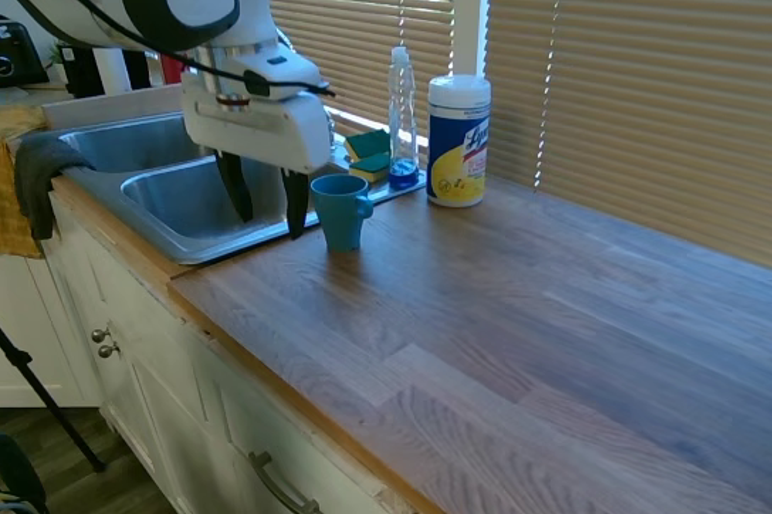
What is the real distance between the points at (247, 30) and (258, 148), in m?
0.119
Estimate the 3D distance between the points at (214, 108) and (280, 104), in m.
0.118
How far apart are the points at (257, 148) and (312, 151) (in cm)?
7.8
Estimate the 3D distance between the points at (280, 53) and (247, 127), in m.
0.085
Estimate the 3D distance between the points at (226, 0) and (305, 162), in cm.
15.9
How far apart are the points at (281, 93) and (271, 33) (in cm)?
7.3
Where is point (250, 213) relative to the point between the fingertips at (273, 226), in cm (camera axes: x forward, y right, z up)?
1.7, -3.3, 1.8
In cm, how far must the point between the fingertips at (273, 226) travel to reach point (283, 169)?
10.1
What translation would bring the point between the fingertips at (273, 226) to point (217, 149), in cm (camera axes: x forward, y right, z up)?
-3.2, -5.7, 8.7
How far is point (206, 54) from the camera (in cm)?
54.3
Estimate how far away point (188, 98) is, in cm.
63.4
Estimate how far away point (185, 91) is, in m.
0.631
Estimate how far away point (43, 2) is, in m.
0.475
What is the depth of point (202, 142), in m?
0.661
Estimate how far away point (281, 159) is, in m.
0.595
